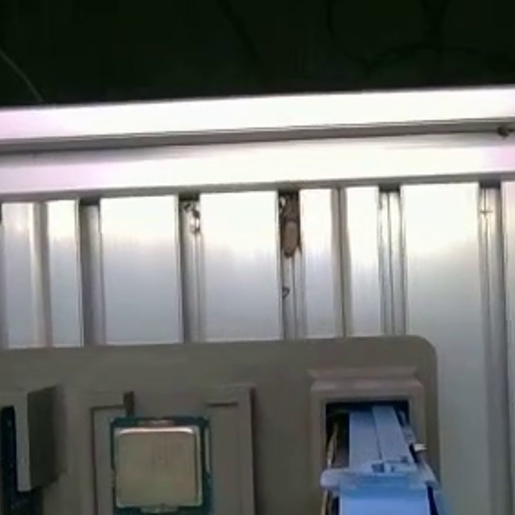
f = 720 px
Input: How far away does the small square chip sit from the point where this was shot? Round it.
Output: 26 centimetres
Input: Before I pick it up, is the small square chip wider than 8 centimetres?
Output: No
